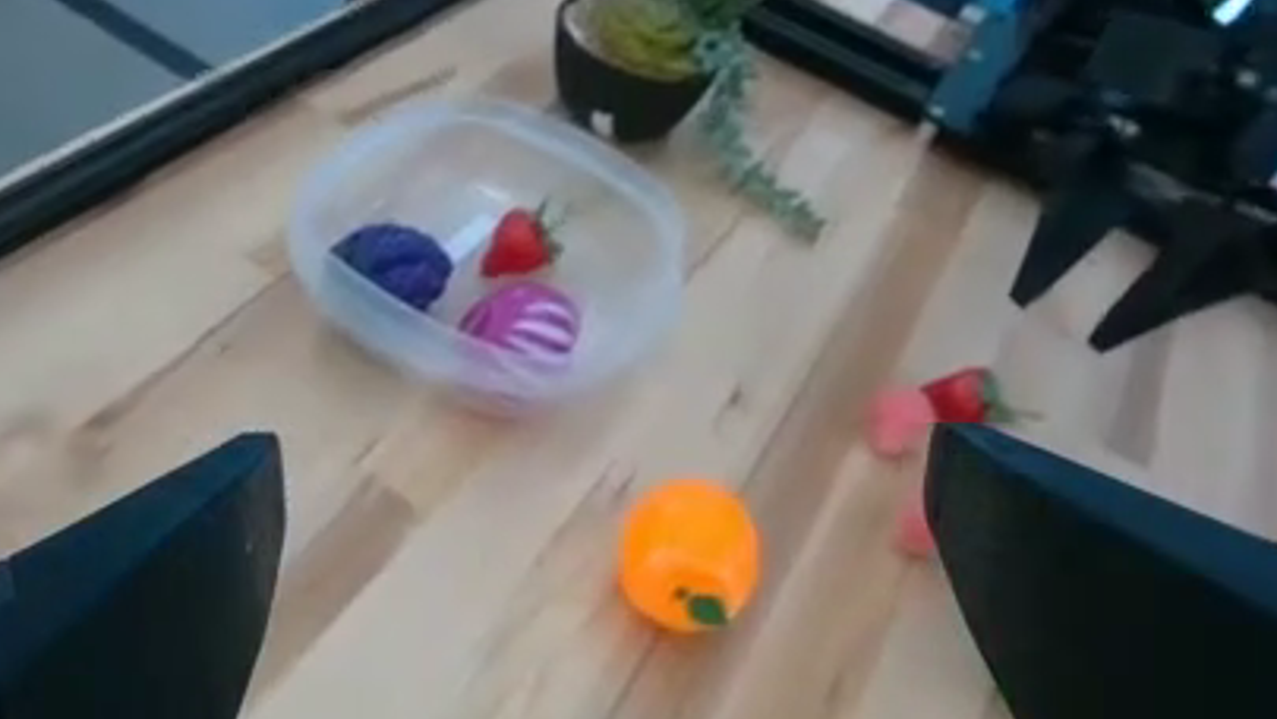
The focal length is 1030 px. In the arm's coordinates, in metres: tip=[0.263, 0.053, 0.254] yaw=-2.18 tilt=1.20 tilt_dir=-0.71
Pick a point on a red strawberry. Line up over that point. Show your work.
Red strawberry: pixel (963, 395)
Where the gripper would land: below the image
Offset right in the image ≈ 0.267 m
Offset up in the image ≈ 0.264 m
Image right, in the arm's axes = (cos(yaw), sin(yaw)) = (cos(-2.18), sin(-2.18)) = (-0.572, -0.820)
Image up, in the arm's axes = (-sin(yaw), cos(yaw)) = (0.820, -0.572)
Move = offset right × image right + offset up × image up = 0.267 × (-0.572, -0.820) + 0.264 × (0.820, -0.572) = (0.064, -0.370) m
Target = tip + move = (0.263, 0.053) + (0.064, -0.370) = (0.327, -0.317) m
Length of the move = √(0.064² + (-0.370)²) = 0.375 m
Already lined up (within 0.02 m)? 0.375 ≥ 0.02, so no
